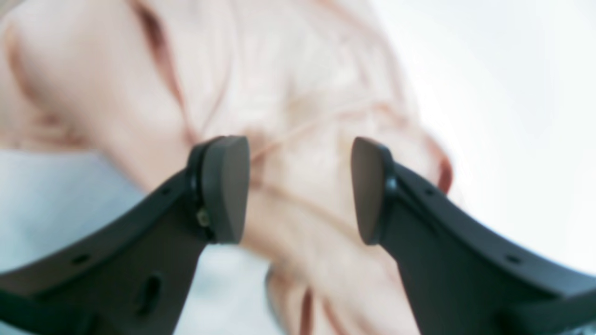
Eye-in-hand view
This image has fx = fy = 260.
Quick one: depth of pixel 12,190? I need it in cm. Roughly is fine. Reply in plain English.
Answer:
Looking through the camera, pixel 12,190 is about 18 cm away.
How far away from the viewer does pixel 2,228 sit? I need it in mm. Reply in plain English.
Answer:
The distance between the lens and pixel 2,228 is 179 mm.
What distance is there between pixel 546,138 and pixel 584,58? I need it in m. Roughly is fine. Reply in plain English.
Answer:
Straight-line distance, pixel 546,138 to pixel 584,58: 0.09 m.
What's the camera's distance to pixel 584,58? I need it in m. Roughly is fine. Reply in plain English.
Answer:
Seen from the camera, pixel 584,58 lies at a depth of 0.25 m.
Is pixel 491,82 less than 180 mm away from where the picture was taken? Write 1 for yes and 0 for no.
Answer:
0
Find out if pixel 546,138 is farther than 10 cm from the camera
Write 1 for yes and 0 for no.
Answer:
1
